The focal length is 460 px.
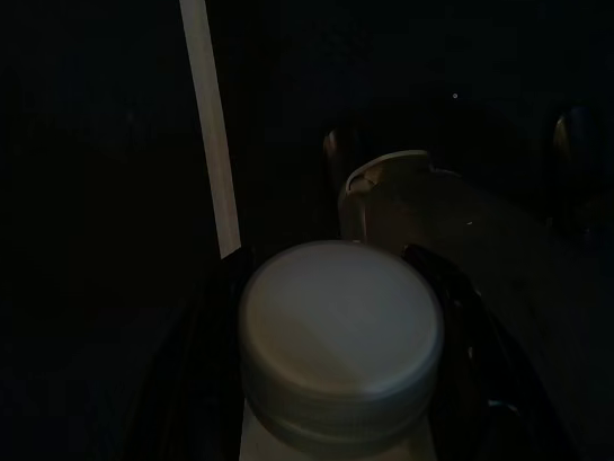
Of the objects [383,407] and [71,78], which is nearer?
[383,407]

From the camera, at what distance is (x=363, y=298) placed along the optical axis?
0.260 feet

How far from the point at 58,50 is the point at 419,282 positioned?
0.596 metres

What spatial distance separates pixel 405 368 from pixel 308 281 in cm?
2.2

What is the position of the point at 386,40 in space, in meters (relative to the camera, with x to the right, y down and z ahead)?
(0.098, -0.235, 0.555)

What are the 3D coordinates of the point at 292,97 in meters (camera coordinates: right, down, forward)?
(-0.019, -0.167, 0.567)

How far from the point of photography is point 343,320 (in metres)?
0.076

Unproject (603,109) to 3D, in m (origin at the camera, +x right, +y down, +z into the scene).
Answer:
(0.376, -0.153, 0.573)

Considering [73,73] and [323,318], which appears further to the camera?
[73,73]

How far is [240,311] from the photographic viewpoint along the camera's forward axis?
80 mm

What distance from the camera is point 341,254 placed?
0.289ft

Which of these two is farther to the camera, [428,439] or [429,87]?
[429,87]

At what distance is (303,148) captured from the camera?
0.580 m

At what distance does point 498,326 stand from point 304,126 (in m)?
0.519

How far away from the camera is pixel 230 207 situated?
59.1 centimetres

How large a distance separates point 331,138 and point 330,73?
7.9cm

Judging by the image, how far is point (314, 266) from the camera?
0.085 metres

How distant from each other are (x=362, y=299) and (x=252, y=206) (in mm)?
521

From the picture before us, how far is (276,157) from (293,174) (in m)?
0.030

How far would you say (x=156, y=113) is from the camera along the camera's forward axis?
55.7 cm

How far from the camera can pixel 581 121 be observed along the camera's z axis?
1.886ft
